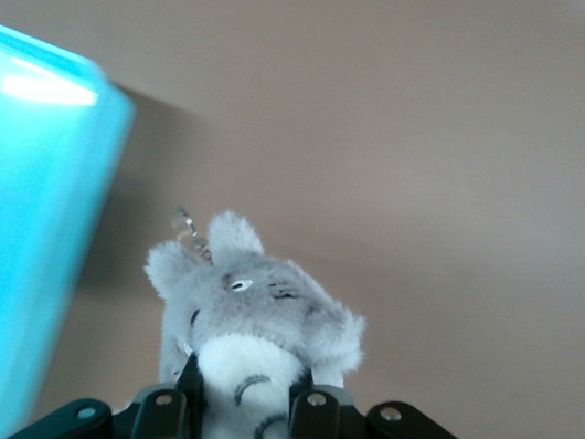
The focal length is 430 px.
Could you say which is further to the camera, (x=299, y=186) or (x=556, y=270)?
(x=556, y=270)

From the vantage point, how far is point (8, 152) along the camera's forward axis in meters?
0.332

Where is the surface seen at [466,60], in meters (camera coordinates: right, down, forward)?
(0.141, -0.129, 0.352)

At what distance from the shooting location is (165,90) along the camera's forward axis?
335 millimetres

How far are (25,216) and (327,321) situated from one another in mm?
309

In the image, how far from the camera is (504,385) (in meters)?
0.397

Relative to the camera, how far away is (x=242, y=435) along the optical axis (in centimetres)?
12.2

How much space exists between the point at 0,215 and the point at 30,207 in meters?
0.025

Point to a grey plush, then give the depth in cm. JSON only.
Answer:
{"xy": [253, 332], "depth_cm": 13.1}

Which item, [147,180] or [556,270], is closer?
[147,180]

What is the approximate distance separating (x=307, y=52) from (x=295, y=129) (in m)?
0.061

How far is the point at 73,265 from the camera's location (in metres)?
0.343

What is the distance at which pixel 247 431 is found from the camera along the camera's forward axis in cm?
12.2

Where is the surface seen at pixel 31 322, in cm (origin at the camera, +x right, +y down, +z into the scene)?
(-17.4, 6.8, 27.6)

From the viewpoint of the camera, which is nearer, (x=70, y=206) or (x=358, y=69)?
(x=70, y=206)

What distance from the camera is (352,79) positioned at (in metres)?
0.346

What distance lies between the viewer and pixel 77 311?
35.3cm

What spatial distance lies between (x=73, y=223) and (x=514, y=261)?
0.362 metres
